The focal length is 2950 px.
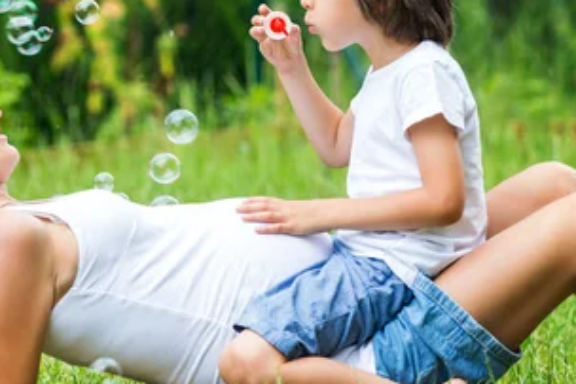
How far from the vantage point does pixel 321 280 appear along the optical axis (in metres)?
5.14

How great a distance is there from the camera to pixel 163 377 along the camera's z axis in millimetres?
5297

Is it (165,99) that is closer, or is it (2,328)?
(2,328)

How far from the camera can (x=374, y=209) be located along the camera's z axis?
512 cm

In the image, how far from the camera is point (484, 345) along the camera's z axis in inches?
202

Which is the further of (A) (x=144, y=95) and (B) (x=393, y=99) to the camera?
(A) (x=144, y=95)

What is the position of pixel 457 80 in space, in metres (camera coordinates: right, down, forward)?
(0.30, -0.20, 5.17)

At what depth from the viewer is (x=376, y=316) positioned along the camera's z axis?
5141 mm

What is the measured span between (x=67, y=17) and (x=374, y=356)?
8410mm

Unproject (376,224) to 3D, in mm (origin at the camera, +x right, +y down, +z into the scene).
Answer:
(153, 56, 5116)

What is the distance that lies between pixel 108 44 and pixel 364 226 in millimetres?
8804

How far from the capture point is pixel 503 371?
17.4ft

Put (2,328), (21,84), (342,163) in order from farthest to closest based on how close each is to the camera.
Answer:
(21,84), (342,163), (2,328)

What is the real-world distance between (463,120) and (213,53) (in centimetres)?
976

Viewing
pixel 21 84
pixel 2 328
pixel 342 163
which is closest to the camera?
pixel 2 328

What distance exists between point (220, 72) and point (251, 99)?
1.82 metres

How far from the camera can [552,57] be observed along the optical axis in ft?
50.9

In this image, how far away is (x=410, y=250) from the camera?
206 inches

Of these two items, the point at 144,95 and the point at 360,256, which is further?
the point at 144,95

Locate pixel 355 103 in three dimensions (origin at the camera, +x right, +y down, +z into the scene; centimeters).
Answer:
(12, -16, 546)

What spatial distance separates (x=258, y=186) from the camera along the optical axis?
400 inches

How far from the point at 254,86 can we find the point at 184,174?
282 centimetres

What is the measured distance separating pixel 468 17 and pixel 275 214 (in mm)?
10217
